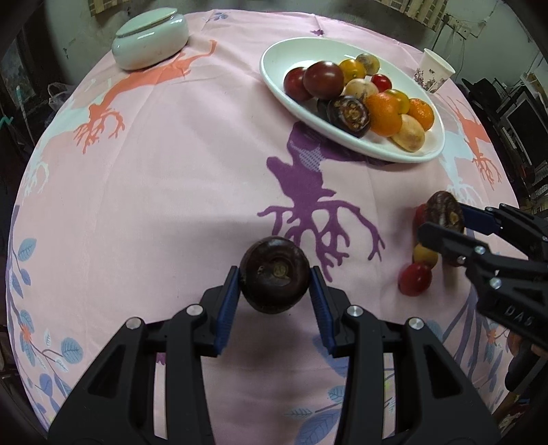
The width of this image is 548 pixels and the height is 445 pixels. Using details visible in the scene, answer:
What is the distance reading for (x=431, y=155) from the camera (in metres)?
0.170

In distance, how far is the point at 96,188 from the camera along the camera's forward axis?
0.499ft

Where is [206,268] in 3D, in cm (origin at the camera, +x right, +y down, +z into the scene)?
(-5.0, 3.7, 14.6)

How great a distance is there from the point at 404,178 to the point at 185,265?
0.744 feet

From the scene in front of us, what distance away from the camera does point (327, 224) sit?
0.547ft

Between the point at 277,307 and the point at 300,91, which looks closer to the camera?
the point at 277,307

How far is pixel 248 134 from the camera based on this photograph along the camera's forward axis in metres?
0.188

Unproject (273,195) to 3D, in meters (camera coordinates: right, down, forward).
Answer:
(-0.001, -0.018, 0.171)

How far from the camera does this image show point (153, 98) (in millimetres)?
197

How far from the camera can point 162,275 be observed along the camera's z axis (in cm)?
13.9

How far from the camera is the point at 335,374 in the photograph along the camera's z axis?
12.6 centimetres

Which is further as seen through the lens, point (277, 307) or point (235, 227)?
point (235, 227)

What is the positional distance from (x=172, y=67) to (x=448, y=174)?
418mm

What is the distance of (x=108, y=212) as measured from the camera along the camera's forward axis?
14.7 cm

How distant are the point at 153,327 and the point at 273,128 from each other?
191 millimetres

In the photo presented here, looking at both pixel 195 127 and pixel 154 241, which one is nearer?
pixel 154 241

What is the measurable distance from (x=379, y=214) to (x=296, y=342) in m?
0.130
